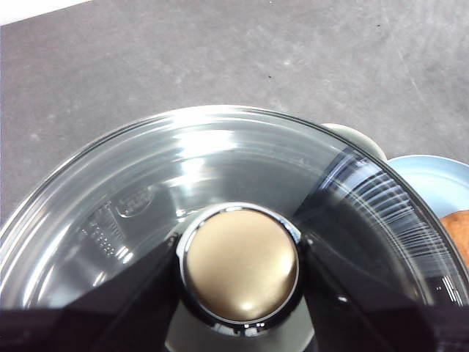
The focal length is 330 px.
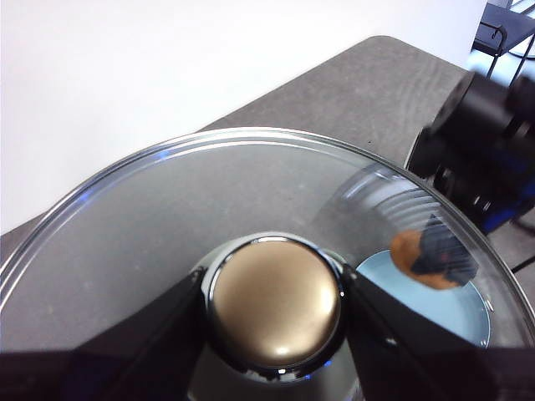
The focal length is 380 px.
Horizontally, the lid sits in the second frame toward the right.
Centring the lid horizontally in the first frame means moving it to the right.
